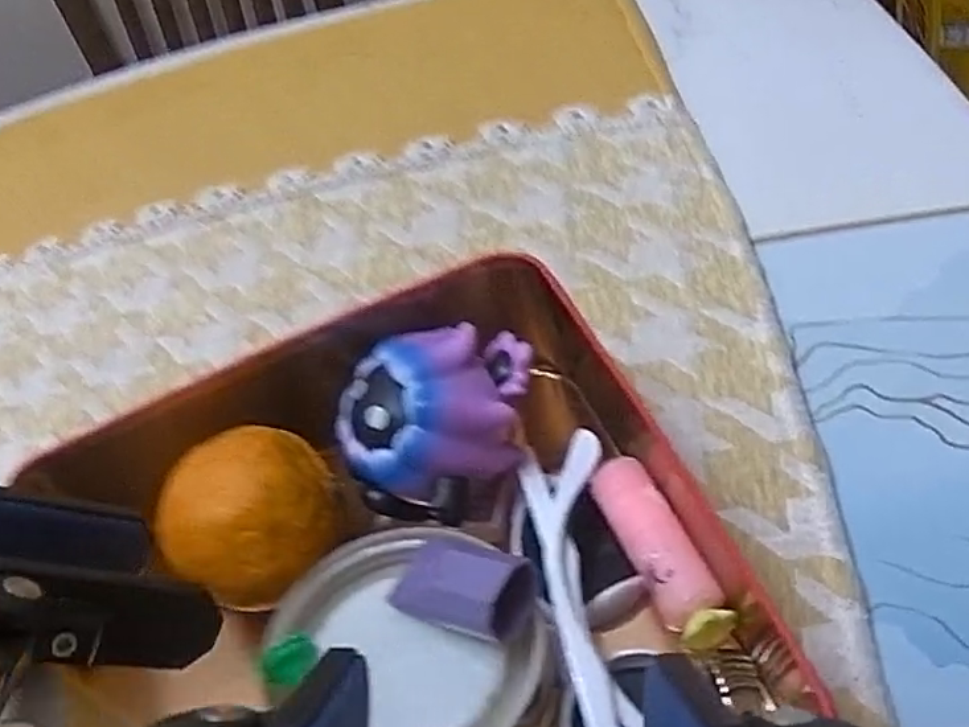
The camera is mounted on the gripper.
Q: How far away from the viewer does the blue-purple round toy sit?
a. 10.4 in b. 6.7 in
A: a. 10.4 in
Q: Is the breadth of the blue-purple round toy smaller than 3.7 in?
a. Yes b. No
A: a. Yes
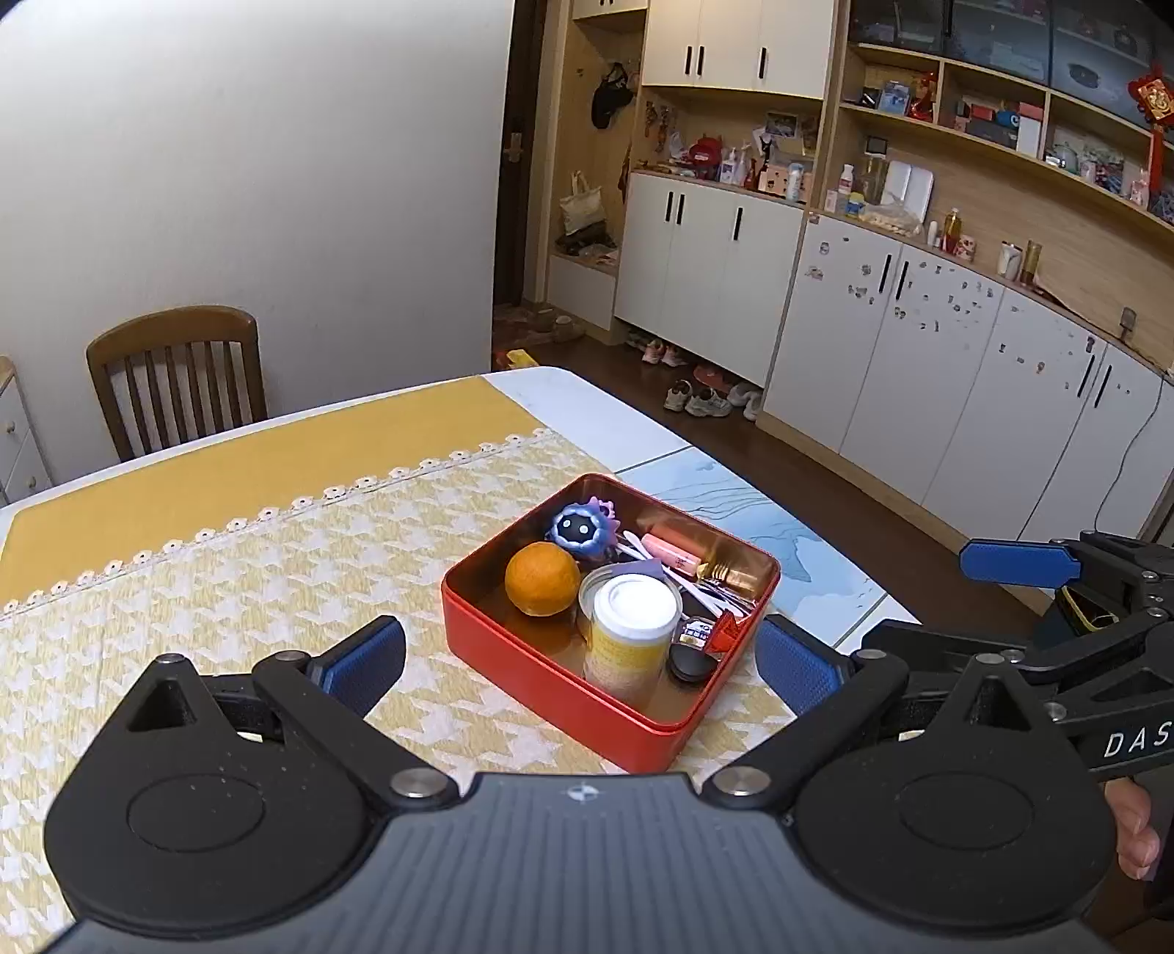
Q: How far away from the viewer does the white round lid sit?
a. 10.8 in b. 2.5 in c. 5.2 in d. 22.5 in
A: a. 10.8 in
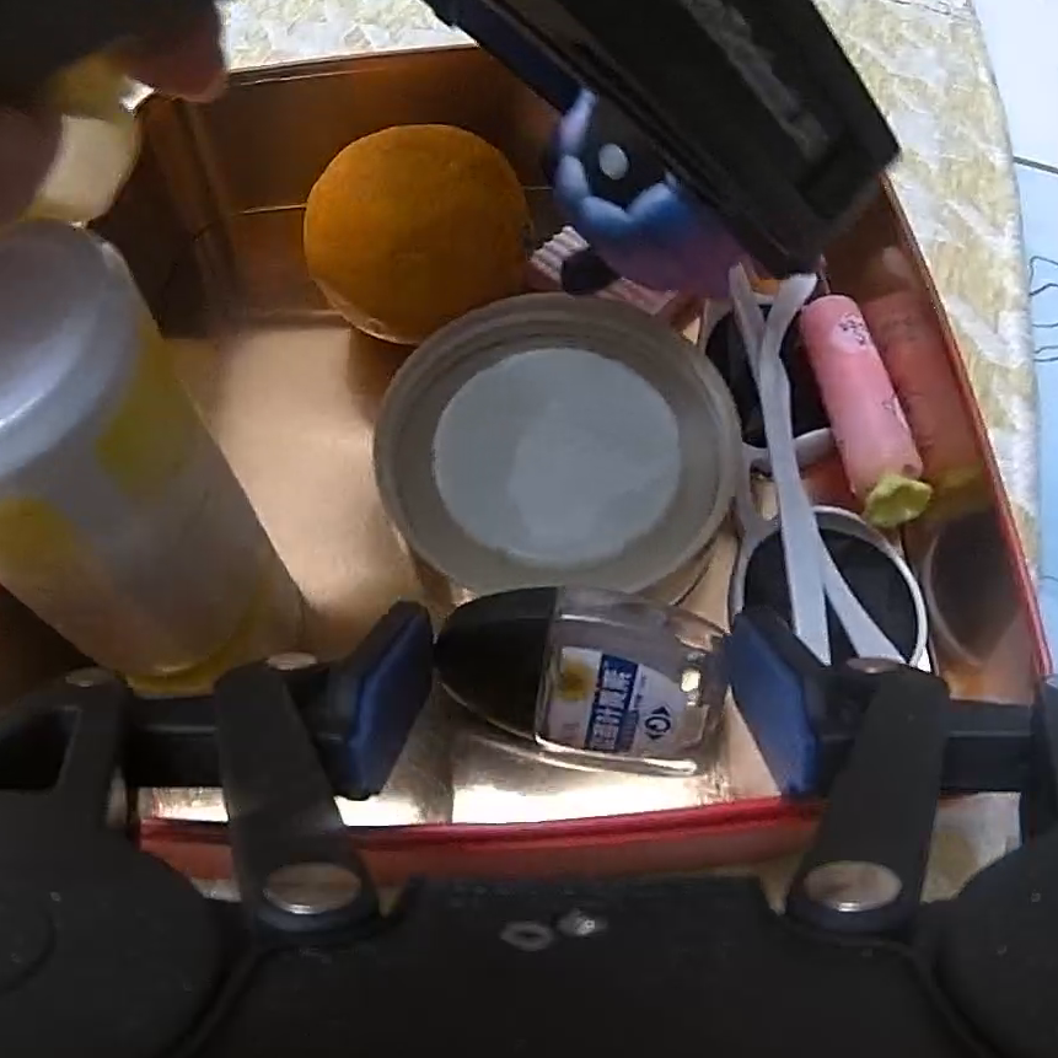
Q: How far away from the viewer does the orange ball sit?
a. 7.7 in b. 11.0 in
A: a. 7.7 in
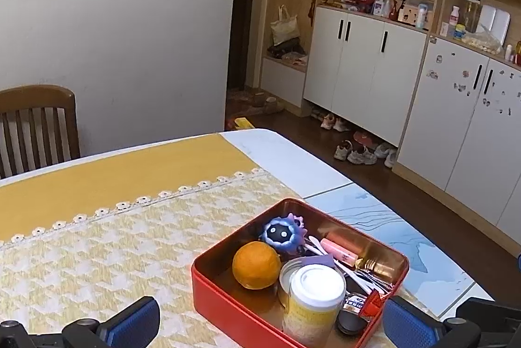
Q: How far away from the viewer does the red box located at x=219, y=299 sit?
a. 12.9 in b. 28.0 in
A: a. 12.9 in
